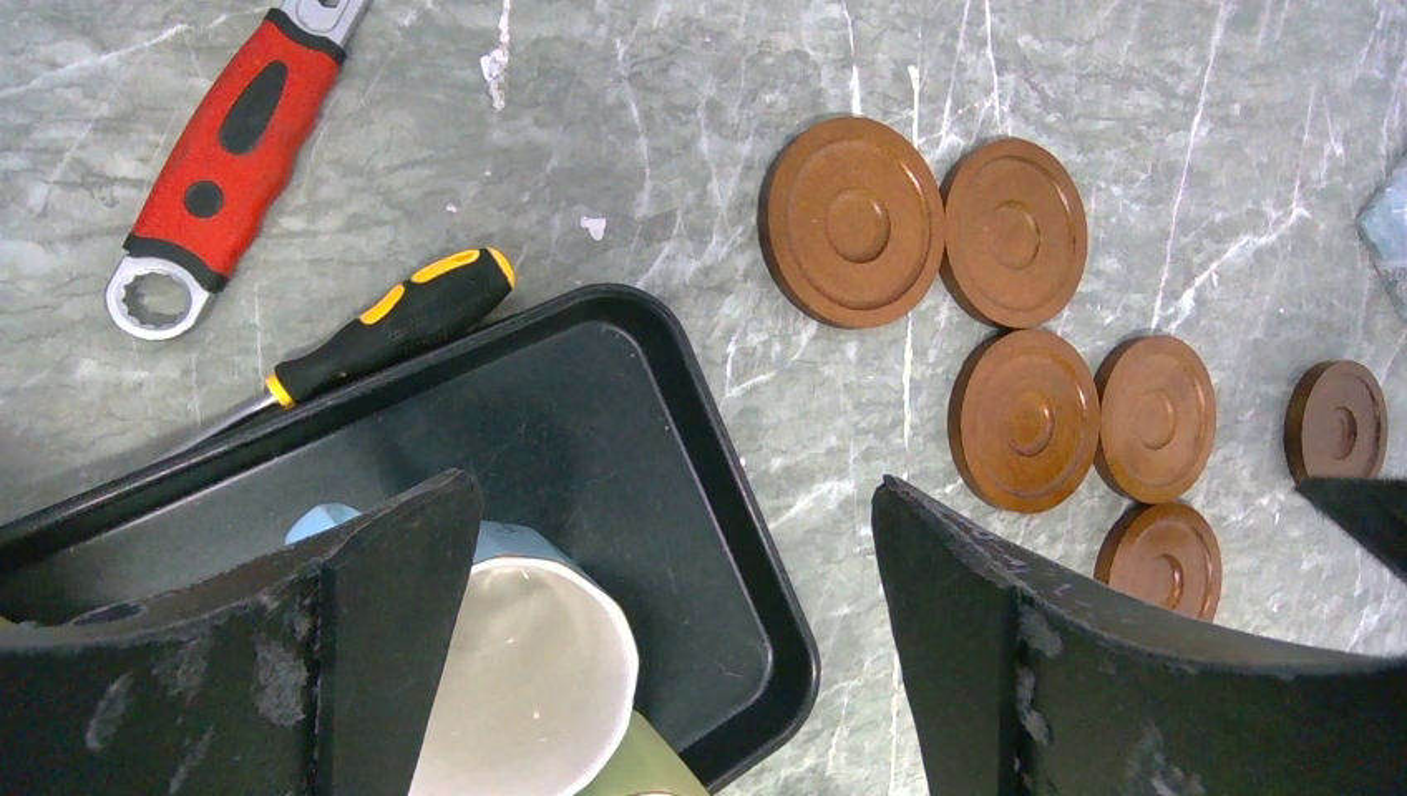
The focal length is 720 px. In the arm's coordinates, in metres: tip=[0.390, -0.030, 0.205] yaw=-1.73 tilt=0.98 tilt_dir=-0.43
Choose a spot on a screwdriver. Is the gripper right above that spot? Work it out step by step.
Screwdriver: at (432, 307)
Where the gripper would land: (532, 454)
Offset right in the image ~ -0.045 m
Offset up in the image ~ 0.059 m
Image right, in the arm's axes = (cos(yaw), sin(yaw)) = (cos(-1.73), sin(-1.73)) = (-0.159, -0.987)
Image up, in the arm's axes = (-sin(yaw), cos(yaw)) = (0.987, -0.159)
Move = offset right * image right + offset up * image up = -0.045 * (-0.159, -0.987) + 0.059 * (0.987, -0.159) = (0.065, 0.035) m
New position = tip + move = (0.390, -0.030) + (0.065, 0.035) = (0.455, 0.005) m
Distance to move = sqrt(0.065**2 + 0.035**2) = 0.074 m
Lined up (within 0.02 m)? 0.074 >= 0.02, so no
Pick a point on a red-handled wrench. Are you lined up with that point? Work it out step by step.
Red-handled wrench: at (226, 169)
Where the gripper would land: (532, 454)
Offset right in the image ~ -0.120 m
Offset up in the image ~ 0.107 m
Image right, in the arm's axes = (cos(yaw), sin(yaw)) = (cos(-1.73), sin(-1.73)) = (-0.159, -0.987)
Image up, in the arm's axes = (-sin(yaw), cos(yaw)) = (0.987, -0.159)
Move = offset right * image right + offset up * image up = -0.120 * (-0.159, -0.987) + 0.107 * (0.987, -0.159) = (0.125, 0.101) m
New position = tip + move = (0.390, -0.030) + (0.125, 0.101) = (0.515, 0.071) m
Distance to move = sqrt(0.125**2 + 0.101**2) = 0.161 m
Lined up (within 0.02 m)? 0.161 >= 0.02, so no
